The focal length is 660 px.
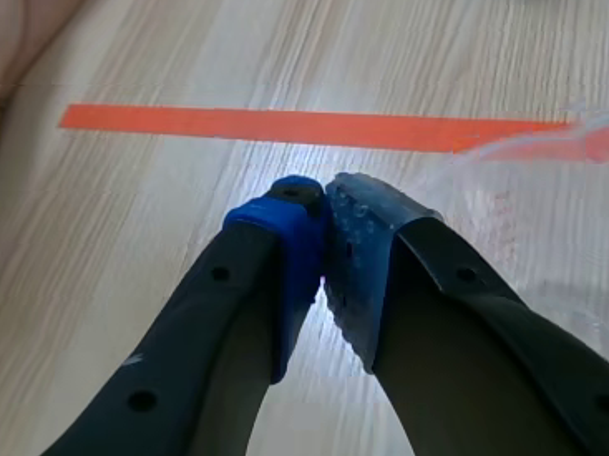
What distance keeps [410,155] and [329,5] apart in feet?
0.412

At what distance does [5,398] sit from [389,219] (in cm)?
30.7

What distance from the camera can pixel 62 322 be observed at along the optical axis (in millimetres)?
353

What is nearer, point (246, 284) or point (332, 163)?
point (246, 284)

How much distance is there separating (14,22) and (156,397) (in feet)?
1.431

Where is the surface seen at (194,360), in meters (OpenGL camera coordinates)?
(-0.013, -0.015, -0.075)

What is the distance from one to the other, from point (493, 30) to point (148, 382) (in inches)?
12.48

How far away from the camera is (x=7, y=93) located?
45.8 cm

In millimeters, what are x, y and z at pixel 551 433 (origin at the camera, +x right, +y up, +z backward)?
(25, -21, -69)

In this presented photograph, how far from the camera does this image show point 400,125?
1.093ft

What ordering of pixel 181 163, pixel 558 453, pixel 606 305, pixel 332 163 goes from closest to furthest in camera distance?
pixel 558 453
pixel 606 305
pixel 332 163
pixel 181 163

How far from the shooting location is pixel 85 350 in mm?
340

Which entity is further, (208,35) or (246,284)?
(208,35)

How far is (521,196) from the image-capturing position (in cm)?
29.5

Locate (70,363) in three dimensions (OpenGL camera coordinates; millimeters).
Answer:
(-122, -71, -339)

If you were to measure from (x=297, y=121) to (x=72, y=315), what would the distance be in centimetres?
16.2

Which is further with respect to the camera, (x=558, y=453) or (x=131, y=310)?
(x=131, y=310)

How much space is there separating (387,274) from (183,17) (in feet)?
1.239

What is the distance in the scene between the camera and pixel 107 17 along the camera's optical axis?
0.465 m

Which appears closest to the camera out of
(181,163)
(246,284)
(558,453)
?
(558,453)

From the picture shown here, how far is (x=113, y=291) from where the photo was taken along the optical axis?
1.150 ft

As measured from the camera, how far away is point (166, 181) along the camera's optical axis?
0.372m

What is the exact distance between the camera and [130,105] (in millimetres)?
413
